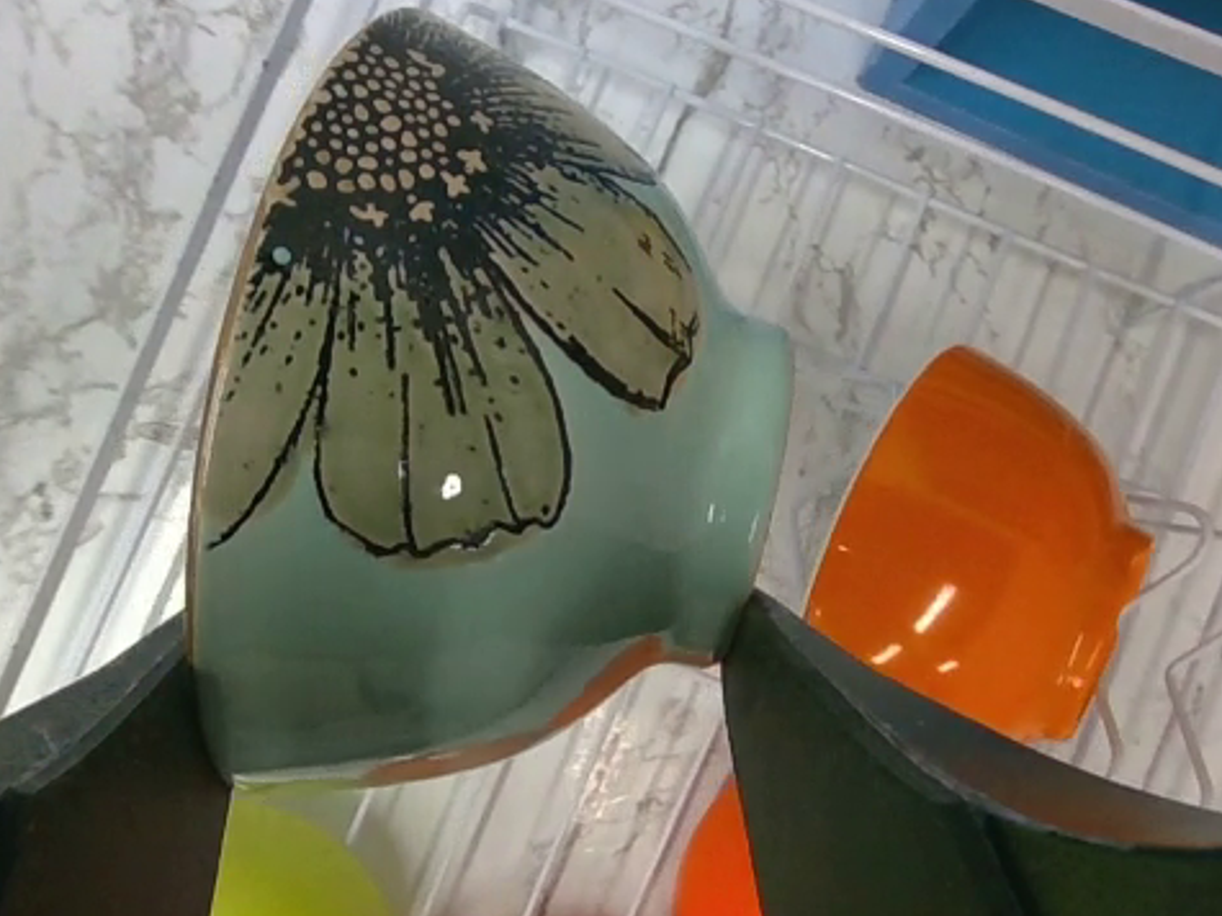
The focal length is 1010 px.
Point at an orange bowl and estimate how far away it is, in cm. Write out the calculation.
Position in the image: (984, 562)
Edges: (856, 474), (1120, 613)
Size in the image = sqrt((1120 - 856)^2 + (613 - 474)^2) = 298 px
True size ≈ 6.6 cm
Distance from the camera = focal length * true size / size in the image = 1010 * 6.6 / 298 = 22.4 cm
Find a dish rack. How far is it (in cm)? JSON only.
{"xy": [857, 225], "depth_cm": 34.5}
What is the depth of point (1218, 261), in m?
0.345
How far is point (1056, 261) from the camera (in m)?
0.344
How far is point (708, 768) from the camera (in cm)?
33.5
